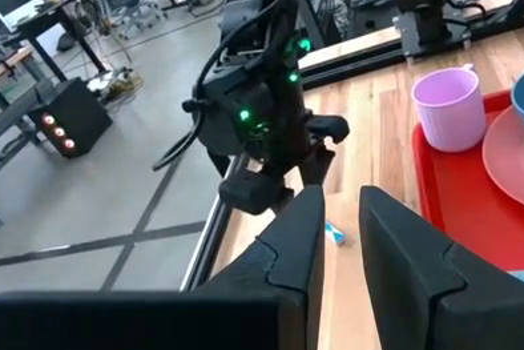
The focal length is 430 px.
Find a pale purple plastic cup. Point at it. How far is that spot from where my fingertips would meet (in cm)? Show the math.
Where the fingertips would meet: pixel (347, 209), depth ≈ 11.0 cm
Pale purple plastic cup: pixel (439, 85), depth ≈ 60.2 cm
Forward = object depth − fingertip depth = 60.2 − 11.0 = 49.2 cm
Right of the fingertips ≈ 17.5 cm
Down from the fingertips ≈ -8.6 cm
Total distance = √(forward² + right² + down²) = √(49.2² + 17.5² + (-8.6)²) = 52.9 cm
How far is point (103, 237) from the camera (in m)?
2.42
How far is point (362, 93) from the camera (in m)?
0.83
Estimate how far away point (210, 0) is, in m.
6.02
